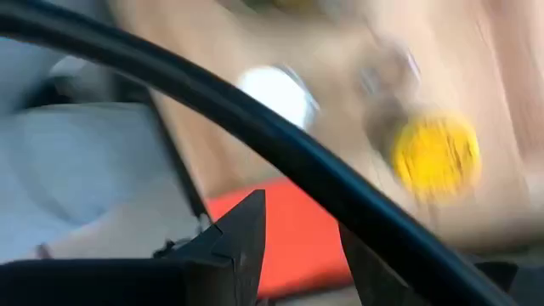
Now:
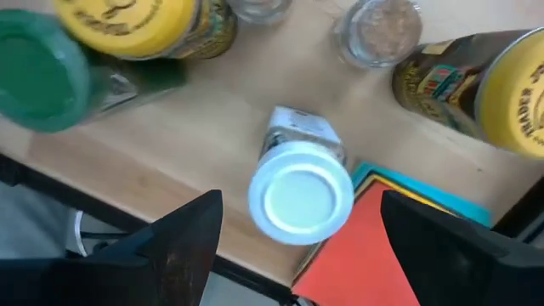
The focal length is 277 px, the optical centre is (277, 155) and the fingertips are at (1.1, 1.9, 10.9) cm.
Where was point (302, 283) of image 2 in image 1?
[219, 200]
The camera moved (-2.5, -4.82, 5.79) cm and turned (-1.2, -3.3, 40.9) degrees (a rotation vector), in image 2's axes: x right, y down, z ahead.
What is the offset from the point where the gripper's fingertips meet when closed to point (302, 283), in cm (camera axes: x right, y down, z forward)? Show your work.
Same point in image 1: (219, 200)
Lens distortion: small
Corrected for the turn = (219, 200) rotated by (1.2, 3.3, -40.9) degrees = (275, 216)
Disparity in y = 216 − 283 = -67 px
Pixels from centre = 216 − 155 = 61 px
Depth = (focal length × move down − pixels from centre × move ahead) / disparity = (277 × (-4.82) − 61 × 5.79) / (-67) = (-1335.14 − 353.19) / (-67) = -1688.33 / (-67) = 25.2 cm
Right of the camera ≈ 2.3 cm
Down from the camera ≈ 11.8 cm
Offset = (right, down, depth) − fingertips = (2.3, 11.8, 25.2) − (1.1, 1.9, 10.9) = (1.2, 9.9, 14.3) cm
Would closing now pinch that exact spot? no
